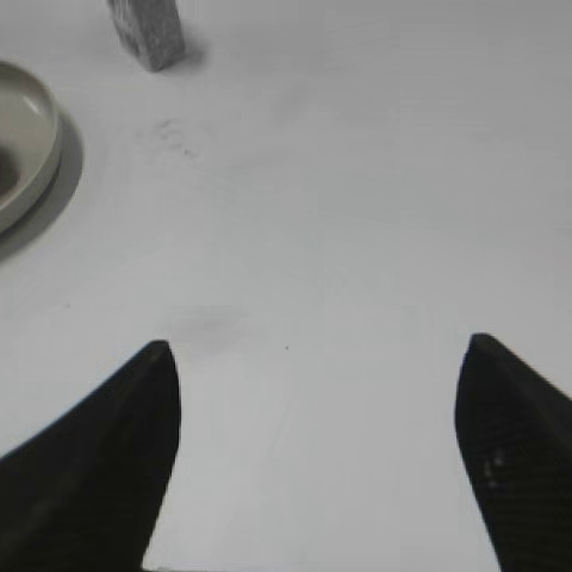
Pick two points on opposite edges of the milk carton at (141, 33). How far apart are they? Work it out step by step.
Real size ~ 5.2 cm
Edges: (120, 39), (180, 25)
Apparent size = sqrt((180 - 120)**2 + (39 - 25)**2) = 62 px
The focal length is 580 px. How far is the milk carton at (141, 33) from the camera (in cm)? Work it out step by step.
Depth = focal length * real size / apparent size = 580 * 5.2 / 62 = 48.6 cm
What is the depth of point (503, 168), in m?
0.400
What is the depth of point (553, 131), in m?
0.418
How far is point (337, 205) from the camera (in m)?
0.394
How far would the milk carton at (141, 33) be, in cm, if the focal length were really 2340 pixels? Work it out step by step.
Depth = focal length * real size / apparent size = 2340 * 5.2 / 62 = 196.3 cm
